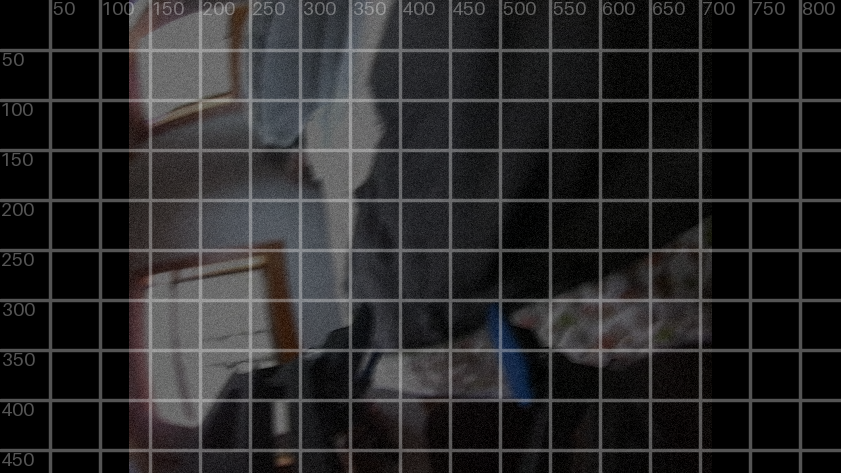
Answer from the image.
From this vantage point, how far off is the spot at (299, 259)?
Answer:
1626 mm
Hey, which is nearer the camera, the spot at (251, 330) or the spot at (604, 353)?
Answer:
the spot at (604, 353)
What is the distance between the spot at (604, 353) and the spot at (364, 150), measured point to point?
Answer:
516 mm
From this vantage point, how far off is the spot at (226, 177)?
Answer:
1721 mm
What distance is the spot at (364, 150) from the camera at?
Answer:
491 mm
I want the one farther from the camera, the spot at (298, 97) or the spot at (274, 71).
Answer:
the spot at (298, 97)
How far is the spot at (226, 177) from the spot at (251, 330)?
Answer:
1431 mm
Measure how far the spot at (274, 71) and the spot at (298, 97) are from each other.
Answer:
158 mm
